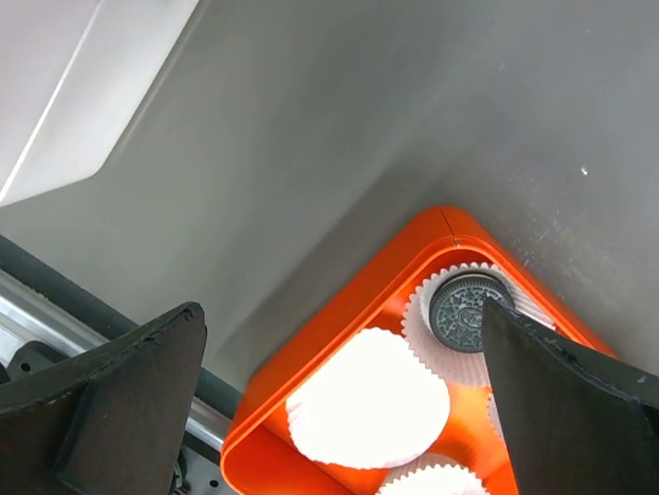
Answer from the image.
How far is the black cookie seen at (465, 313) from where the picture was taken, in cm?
25.3 cm

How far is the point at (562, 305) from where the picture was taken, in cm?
25.0 cm

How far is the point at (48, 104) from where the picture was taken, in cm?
17.5 cm

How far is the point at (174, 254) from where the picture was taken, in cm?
27.3 cm

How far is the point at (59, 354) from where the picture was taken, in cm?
30.2 cm

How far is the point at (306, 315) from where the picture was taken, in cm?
27.8 cm

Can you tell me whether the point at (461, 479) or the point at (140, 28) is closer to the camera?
the point at (140, 28)

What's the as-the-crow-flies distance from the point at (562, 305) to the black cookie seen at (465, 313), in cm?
5.1 cm

